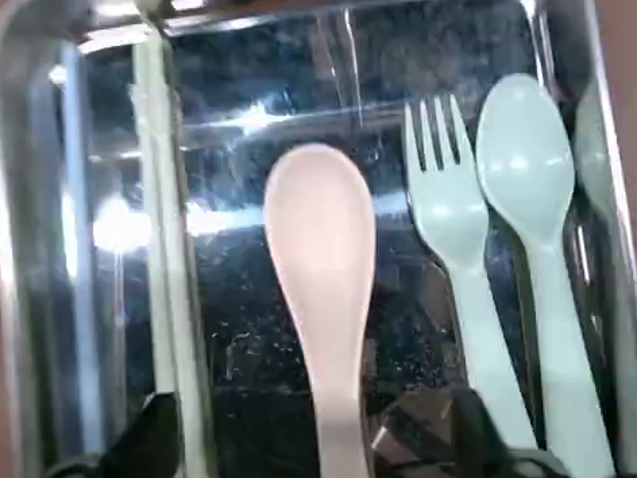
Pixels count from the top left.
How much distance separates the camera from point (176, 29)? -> 7.5 inches.
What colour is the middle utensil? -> The middle utensil is pale pink.
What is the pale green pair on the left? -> A pair of chopsticks
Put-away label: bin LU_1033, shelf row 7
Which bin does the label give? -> Bin LU_1033
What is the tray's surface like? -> It is shiny and reflective, with smudges and bright glare.
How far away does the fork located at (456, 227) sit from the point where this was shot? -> 6.9 inches.
